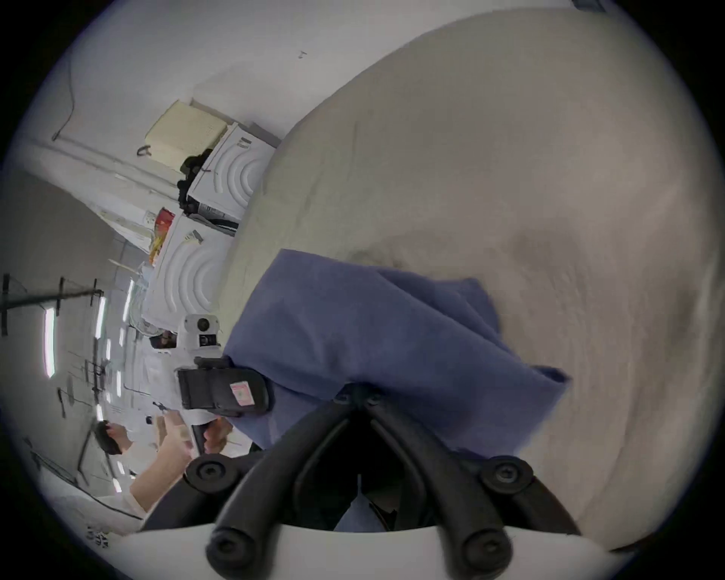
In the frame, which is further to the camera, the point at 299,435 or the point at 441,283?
the point at 441,283

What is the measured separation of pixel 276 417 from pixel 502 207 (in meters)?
0.212

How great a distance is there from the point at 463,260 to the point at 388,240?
0.227 feet

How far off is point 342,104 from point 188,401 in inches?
26.21

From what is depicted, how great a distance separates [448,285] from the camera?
0.126 meters

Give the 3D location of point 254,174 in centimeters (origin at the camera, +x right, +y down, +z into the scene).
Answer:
(-63.2, -68.0, 103.4)

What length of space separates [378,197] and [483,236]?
0.117 m

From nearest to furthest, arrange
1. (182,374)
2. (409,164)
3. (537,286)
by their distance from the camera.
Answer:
1. (537,286)
2. (182,374)
3. (409,164)

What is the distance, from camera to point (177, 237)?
77.2 cm

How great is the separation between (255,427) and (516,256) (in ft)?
0.716

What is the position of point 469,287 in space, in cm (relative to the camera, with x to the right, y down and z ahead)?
(6.3, -0.2, 11.7)

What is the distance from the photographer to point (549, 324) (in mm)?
82

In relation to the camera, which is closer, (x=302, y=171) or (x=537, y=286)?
(x=537, y=286)

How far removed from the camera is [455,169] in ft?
0.474

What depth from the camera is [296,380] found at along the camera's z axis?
0.126 m

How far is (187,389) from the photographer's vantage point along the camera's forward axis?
0.394 ft

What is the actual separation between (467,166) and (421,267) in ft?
0.298

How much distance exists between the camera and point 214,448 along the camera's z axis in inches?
6.32

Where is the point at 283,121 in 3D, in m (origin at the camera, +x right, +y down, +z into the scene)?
(-0.494, -1.061, 1.014)

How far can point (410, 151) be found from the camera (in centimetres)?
18.7

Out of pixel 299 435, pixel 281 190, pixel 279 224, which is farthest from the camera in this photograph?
pixel 281 190

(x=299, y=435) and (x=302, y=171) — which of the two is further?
(x=302, y=171)

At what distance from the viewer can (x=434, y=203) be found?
0.500 ft
